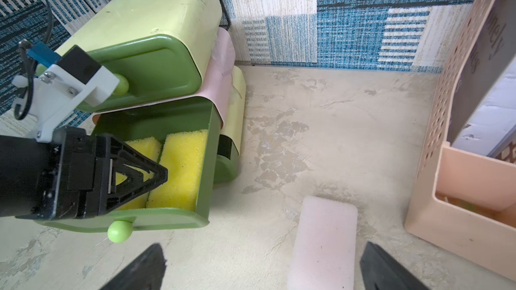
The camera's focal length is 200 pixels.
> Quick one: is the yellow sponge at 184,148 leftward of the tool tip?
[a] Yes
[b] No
a
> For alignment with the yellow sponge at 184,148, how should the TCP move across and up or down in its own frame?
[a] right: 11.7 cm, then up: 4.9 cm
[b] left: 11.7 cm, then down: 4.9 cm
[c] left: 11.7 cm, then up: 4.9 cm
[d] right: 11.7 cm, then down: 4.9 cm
b
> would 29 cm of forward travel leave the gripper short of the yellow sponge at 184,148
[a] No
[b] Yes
a
